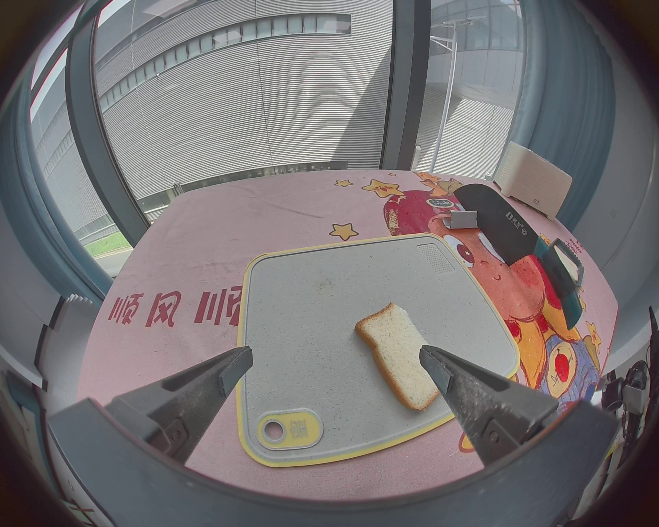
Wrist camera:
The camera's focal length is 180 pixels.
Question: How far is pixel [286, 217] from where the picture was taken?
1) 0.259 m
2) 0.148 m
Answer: 1

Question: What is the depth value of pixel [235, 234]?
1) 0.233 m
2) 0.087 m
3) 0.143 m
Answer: 1

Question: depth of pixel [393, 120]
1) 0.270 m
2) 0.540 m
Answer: 2

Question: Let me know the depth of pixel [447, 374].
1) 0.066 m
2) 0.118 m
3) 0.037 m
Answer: 1

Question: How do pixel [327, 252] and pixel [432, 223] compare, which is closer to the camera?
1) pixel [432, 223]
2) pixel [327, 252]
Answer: 2

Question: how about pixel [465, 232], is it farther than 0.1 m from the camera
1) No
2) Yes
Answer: 2

